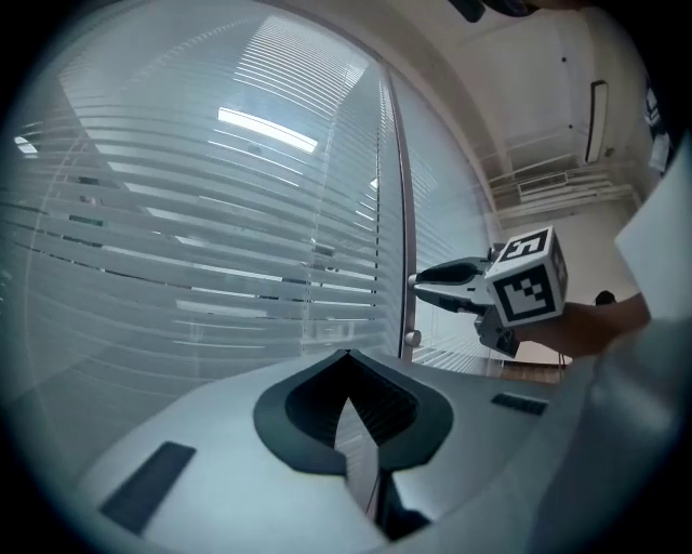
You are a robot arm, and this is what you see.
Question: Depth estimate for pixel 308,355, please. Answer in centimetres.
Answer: 17.5 cm

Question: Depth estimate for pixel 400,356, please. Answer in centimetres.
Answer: 25.6 cm

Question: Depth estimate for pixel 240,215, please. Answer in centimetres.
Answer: 14.5 cm

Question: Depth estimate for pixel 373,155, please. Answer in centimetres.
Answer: 27.3 cm

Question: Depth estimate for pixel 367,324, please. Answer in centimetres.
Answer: 22.8 cm

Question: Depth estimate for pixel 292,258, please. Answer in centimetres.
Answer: 17.5 cm

